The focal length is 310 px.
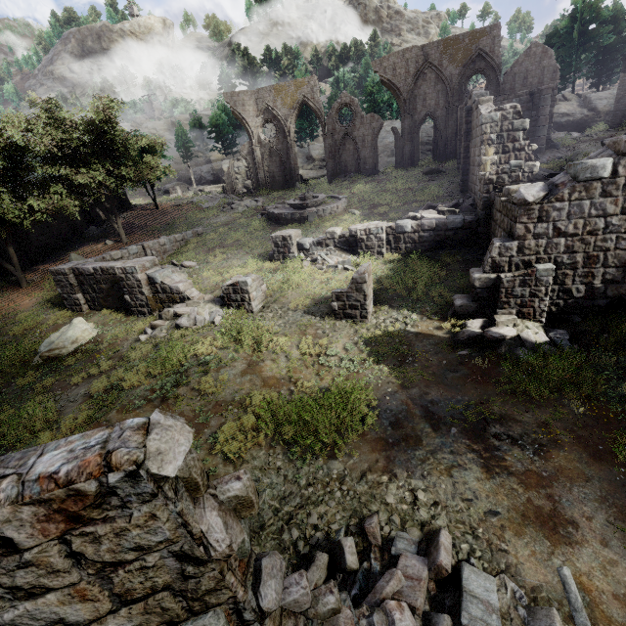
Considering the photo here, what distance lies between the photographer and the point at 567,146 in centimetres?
2428

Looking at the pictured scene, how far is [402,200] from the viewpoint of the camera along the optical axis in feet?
72.2

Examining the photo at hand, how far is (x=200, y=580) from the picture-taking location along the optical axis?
2281 millimetres

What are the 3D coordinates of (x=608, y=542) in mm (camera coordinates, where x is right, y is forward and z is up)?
(4727, 5000, -3664)

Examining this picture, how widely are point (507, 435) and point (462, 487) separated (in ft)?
5.64

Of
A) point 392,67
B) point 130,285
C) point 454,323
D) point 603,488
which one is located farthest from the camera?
point 392,67

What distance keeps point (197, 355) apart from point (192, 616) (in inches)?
316

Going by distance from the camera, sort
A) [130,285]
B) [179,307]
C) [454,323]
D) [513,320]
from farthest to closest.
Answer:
[130,285] > [179,307] > [454,323] > [513,320]

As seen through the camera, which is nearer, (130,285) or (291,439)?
(291,439)

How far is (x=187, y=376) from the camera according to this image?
8680mm

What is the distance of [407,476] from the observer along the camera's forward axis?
21.2ft

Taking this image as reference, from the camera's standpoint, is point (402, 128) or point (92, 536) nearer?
point (92, 536)

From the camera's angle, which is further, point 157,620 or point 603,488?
point 603,488

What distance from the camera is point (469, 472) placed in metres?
6.32

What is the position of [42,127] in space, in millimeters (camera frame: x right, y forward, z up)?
(-16957, 19625, 11622)

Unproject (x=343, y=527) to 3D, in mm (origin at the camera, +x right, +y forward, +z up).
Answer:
(576, 5848, -4011)

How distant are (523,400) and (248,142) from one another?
116 feet

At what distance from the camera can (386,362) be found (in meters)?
9.62

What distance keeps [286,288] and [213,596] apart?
39.5 ft

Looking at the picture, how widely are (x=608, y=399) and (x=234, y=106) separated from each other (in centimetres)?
3730

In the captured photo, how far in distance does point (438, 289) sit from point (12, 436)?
13740 mm

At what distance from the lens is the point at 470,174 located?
19.2 metres

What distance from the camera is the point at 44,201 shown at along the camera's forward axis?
800 inches
